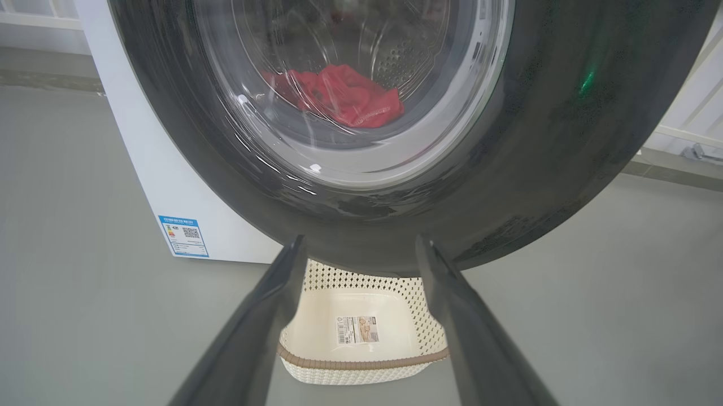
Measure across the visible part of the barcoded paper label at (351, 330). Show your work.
Actual size ~ 8.0 cm
Edges: (336, 330), (377, 330)
Apparent size = 377 - 336 = 41 px
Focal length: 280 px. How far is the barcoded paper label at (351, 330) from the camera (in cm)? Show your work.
Distance = focal length * actual size / apparent size = 280 * 8.0 / 41 = 54.6 cm
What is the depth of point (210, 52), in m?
0.324
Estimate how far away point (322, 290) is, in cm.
58.4
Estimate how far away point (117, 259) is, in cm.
56.5
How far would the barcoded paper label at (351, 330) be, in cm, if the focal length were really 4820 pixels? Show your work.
Distance = focal length * actual size / apparent size = 4820 * 8.0 / 41 = 940.5 cm
